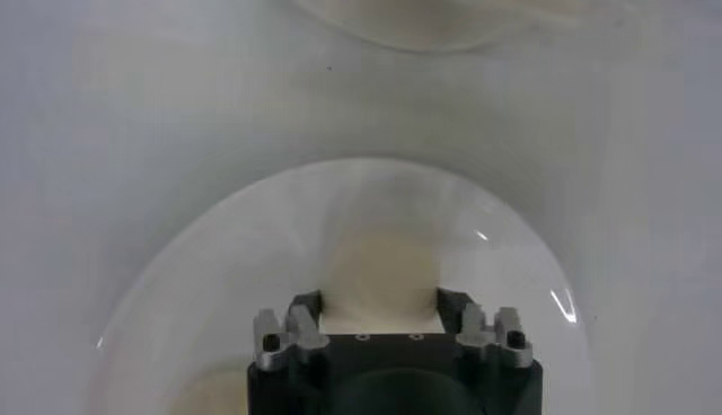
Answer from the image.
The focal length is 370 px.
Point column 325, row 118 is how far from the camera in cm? 23.7
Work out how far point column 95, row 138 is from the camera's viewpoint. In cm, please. 21.0
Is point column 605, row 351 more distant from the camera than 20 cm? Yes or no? yes
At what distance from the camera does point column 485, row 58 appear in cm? 26.0
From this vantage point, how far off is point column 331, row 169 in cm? 21.3
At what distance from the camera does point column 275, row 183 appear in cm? 20.6
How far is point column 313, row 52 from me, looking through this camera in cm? 23.5
